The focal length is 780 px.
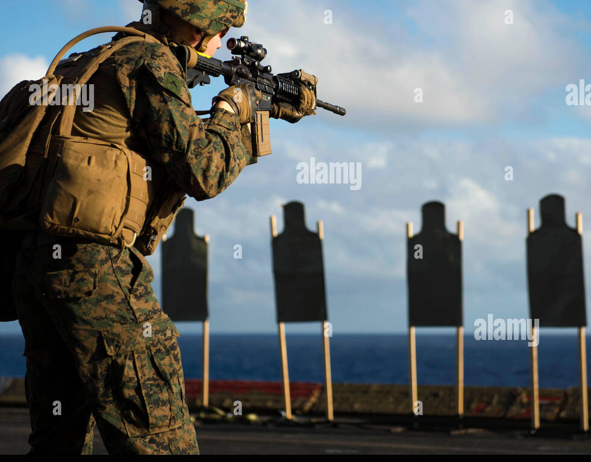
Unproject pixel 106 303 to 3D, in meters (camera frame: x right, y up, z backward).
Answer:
(-0.59, -0.23, -2.50)

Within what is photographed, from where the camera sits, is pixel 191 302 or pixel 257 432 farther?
pixel 191 302

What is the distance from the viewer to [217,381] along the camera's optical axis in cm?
1211

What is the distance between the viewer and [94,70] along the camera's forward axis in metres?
2.57

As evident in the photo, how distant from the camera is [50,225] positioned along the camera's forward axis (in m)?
2.45

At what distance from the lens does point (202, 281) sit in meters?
11.6

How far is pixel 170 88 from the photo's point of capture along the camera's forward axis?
8.38 ft

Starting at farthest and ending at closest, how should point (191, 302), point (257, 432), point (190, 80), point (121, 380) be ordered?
point (191, 302) → point (257, 432) → point (190, 80) → point (121, 380)

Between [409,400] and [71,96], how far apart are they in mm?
8740

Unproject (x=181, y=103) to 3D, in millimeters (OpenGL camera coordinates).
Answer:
(-378, 423, -2585)

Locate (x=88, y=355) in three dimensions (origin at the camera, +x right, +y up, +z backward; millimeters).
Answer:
(-645, -390, -2489)

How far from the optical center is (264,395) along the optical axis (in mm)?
11312

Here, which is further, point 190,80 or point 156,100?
point 190,80

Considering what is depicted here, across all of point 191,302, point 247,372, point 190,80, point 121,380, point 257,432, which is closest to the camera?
point 121,380

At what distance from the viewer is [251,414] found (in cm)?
1085

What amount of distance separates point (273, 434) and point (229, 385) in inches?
117

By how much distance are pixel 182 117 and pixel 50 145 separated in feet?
1.42

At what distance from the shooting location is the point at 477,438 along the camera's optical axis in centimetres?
858

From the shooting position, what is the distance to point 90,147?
2.52 metres

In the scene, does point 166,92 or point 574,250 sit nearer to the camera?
point 166,92

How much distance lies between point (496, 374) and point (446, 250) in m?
65.7

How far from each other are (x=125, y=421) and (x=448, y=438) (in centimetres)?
674

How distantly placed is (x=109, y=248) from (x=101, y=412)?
52 cm
